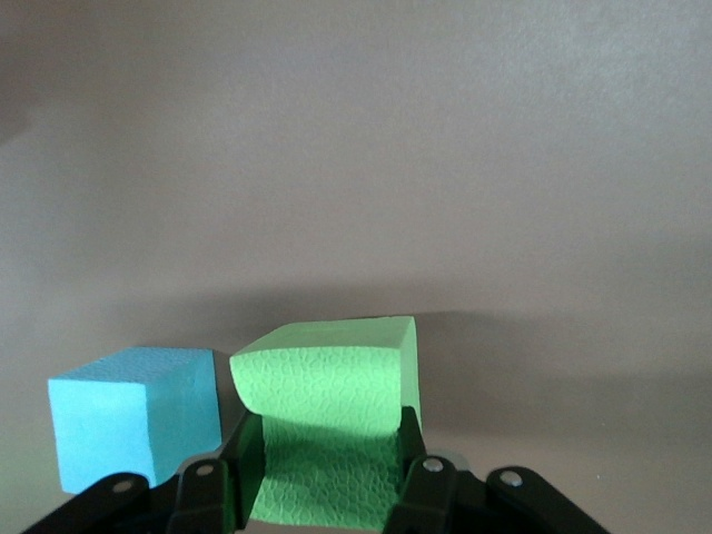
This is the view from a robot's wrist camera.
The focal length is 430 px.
### Please tell me the depth of the green block at (326,423) as seen from the camera. I need it in centimeters. Digits only.
13.8

### Please tell me the depth of pixel (557,429) as seen from the camera. I need it in centimeters. Digits only.
21.9

### Please tell me the depth of pixel (446,226) as seen from the camera. I need it in centimeters. Digits only.
21.2

### Please tell me the depth of pixel (446,504) as seen from the camera. I need it in centimeters. Digits only.
9.6

### Please tell me the depth of pixel (612,90) as seen from the camera. I need it in centimeters. Digits only.
18.4

